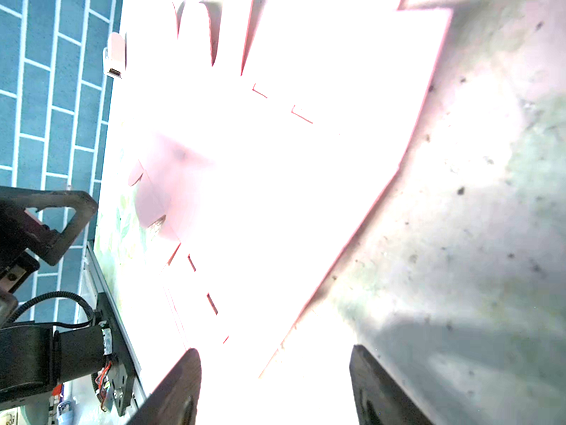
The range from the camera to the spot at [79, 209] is 0.17 meters.
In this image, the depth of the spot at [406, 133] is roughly 0.10 meters.
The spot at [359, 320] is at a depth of 0.11 meters.
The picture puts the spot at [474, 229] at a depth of 0.09 meters.
